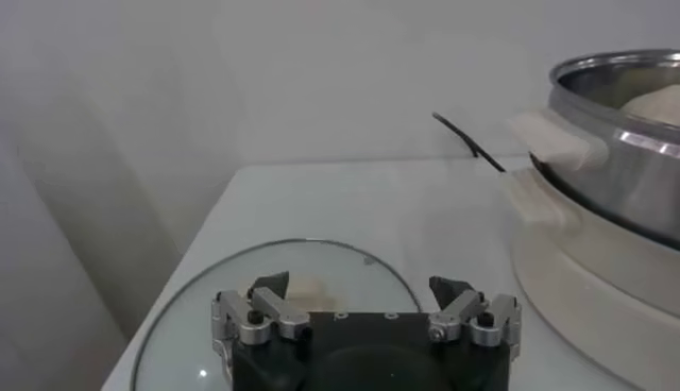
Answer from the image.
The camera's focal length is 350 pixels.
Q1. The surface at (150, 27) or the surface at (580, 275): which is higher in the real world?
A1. the surface at (150, 27)

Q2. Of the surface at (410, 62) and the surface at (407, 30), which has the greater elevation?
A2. the surface at (407, 30)

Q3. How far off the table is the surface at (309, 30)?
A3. about 0.233 meters

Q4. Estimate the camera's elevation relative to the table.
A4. about 0.312 meters

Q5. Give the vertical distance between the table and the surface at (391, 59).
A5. about 0.183 meters

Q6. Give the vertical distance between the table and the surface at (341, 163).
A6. about 0.000 meters

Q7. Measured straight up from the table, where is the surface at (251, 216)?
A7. about 0.000 meters

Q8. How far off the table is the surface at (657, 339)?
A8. about 0.066 meters

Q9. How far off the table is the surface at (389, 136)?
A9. about 0.048 meters

